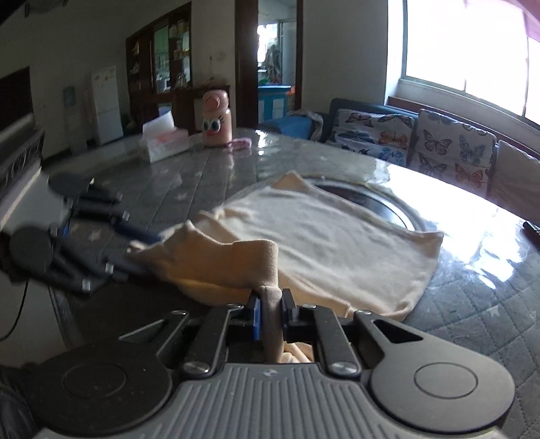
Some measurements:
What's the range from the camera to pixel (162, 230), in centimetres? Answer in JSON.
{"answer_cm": 32.1}
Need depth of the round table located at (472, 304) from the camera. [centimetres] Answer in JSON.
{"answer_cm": 20.8}
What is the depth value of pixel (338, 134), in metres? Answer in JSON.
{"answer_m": 1.678}
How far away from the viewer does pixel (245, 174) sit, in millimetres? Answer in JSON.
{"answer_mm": 476}
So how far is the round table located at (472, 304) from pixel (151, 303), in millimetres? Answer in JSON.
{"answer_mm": 347}
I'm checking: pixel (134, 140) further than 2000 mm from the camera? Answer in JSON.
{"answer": true}
